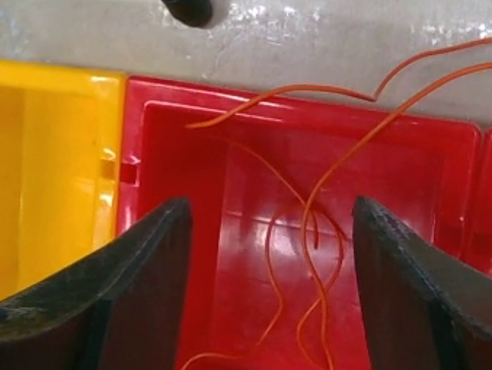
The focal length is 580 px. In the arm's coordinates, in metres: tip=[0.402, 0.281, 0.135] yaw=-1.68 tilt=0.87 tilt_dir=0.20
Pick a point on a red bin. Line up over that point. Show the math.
Red bin: at (453, 165)
Where the gripper would land: (358, 167)
Gap right in the picture: about 0.044 m
Gap up in the picture: about 0.010 m
Picture right, in the arm's axes = (cos(yaw), sin(yaw)) = (cos(-1.68), sin(-1.68)) = (-0.109, -0.994)
Picture up, in the arm's axes = (-sin(yaw), cos(yaw)) = (0.994, -0.109)
Move = gap right * picture right + gap up * picture up = 0.044 * (-0.109, -0.994) + 0.010 * (0.994, -0.109) = (0.005, -0.045) m
New position = tip + move = (0.402, 0.281) + (0.005, -0.045) = (0.407, 0.236) m
Distance to move = sqrt(0.005^2 + (-0.045)^2) = 0.045 m
Lined up to begin with (within 0.02 m)? 0.045 >= 0.02, so no
